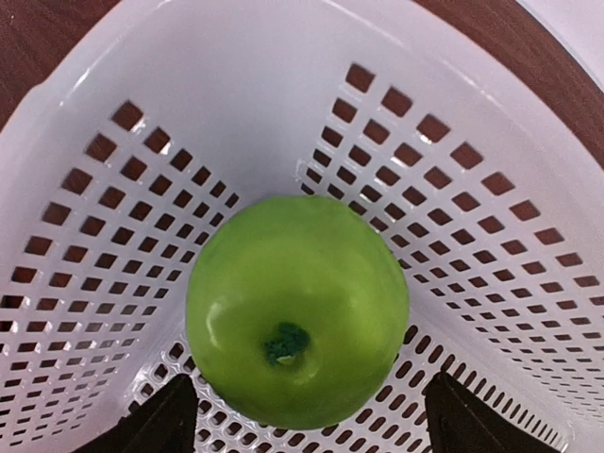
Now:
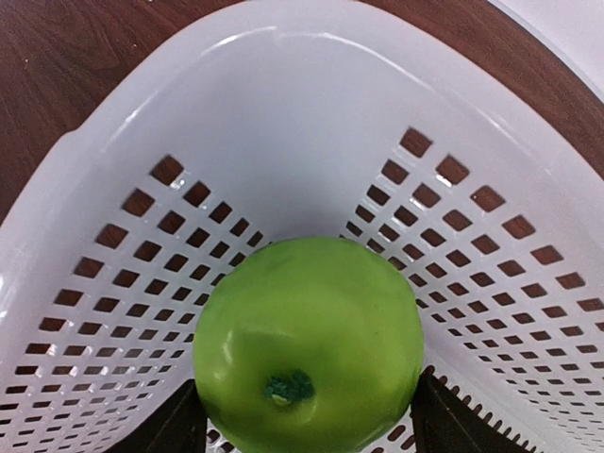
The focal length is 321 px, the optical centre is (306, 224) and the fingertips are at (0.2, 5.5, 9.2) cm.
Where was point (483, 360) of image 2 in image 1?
[466, 319]
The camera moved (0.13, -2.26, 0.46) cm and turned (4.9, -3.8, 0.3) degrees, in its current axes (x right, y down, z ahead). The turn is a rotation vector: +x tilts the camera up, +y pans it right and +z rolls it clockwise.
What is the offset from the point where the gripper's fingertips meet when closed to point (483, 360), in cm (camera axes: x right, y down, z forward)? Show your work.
Same point in image 1: (466, 319)
Lens distortion: too large to triangulate
Depth by eye ≈ 12.5 cm
Right of the camera ≈ 8.3 cm
Down from the camera ≈ 6.3 cm
Offset = (right, down, depth) - fingertips = (8.3, 6.3, 12.5) - (0.2, 5.5, 9.2) = (8.1, 0.8, 3.3) cm
Is that point where the fingertips would close? no
